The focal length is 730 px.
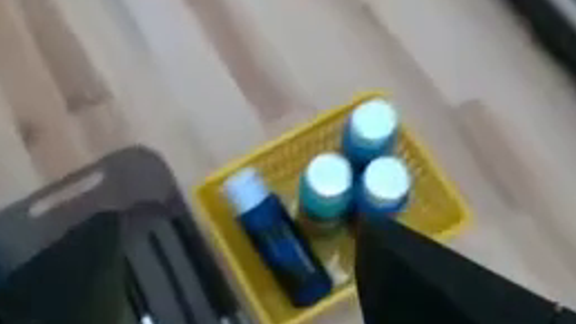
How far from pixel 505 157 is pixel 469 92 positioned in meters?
0.058

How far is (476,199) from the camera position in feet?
1.839

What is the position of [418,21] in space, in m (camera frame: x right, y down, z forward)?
(0.105, -0.116, 0.614)

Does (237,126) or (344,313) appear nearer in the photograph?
(344,313)

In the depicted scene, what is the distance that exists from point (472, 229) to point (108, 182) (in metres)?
0.265

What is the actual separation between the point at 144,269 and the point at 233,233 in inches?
2.93

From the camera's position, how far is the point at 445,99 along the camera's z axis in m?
0.589

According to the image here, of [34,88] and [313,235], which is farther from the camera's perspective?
[34,88]

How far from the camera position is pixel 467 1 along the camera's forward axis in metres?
0.621

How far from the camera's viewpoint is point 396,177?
1.498 ft

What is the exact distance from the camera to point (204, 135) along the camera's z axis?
0.573 meters

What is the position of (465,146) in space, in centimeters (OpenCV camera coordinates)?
(13.1, -1.3, 57.6)

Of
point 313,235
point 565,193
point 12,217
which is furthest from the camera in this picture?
point 565,193

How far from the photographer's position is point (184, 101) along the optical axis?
58.3cm

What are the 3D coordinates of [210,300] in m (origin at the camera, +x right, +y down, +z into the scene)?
(-0.056, 0.098, 0.521)

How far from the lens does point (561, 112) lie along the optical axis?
58.8cm

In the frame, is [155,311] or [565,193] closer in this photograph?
[155,311]

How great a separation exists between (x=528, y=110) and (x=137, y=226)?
1.022 feet

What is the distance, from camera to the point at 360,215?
0.480m

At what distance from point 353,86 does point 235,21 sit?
0.114 m

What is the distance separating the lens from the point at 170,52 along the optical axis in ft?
1.964

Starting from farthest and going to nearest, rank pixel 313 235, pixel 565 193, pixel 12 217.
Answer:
pixel 565 193 → pixel 313 235 → pixel 12 217

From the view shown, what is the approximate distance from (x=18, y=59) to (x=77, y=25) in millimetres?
58
